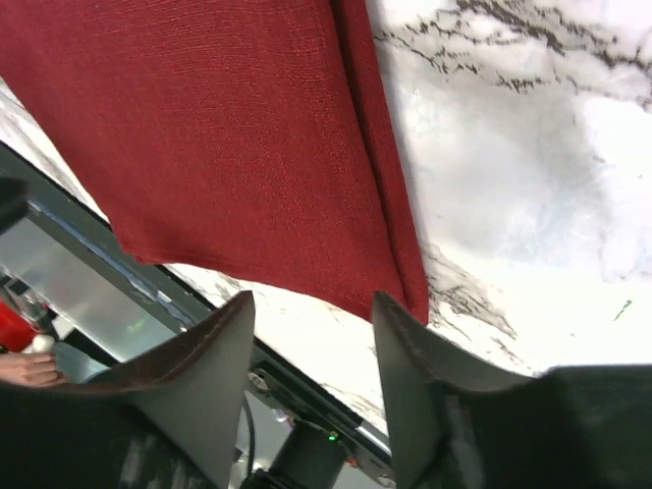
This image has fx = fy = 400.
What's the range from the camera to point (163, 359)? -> around 8.5 cm
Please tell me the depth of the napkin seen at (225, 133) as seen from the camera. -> around 18.5 cm
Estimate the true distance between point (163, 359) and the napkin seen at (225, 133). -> around 12.7 cm
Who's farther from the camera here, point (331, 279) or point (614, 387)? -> point (331, 279)
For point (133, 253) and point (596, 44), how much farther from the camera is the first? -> around 23.3 cm
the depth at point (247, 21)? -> around 14.0 cm
